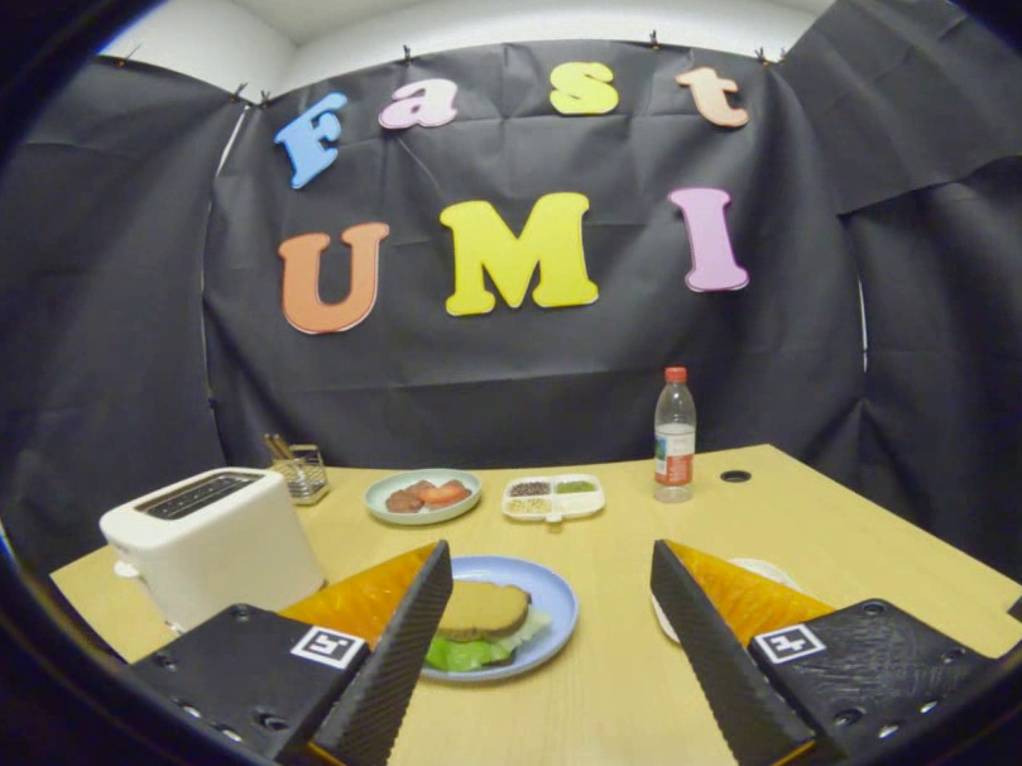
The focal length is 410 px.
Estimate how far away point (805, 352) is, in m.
0.87
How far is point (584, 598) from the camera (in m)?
0.35
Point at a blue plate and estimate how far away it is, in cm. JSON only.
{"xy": [560, 611], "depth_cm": 30.9}
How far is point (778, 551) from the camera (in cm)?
38.9
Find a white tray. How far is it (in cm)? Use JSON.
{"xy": [769, 566], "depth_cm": 34.3}
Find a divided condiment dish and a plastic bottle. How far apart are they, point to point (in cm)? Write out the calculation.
Divided condiment dish: at (555, 496), depth ≈ 61.8 cm
Plastic bottle: at (675, 437), depth ≈ 56.2 cm
Offset in the image plane ≈ 20.9 cm
Depth offset = 61.8 - 56.2 = 5.6 cm
Distance = √(offset in the image plane² + depth offset²) = √(20.9² + 5.6²) = 21.6 cm
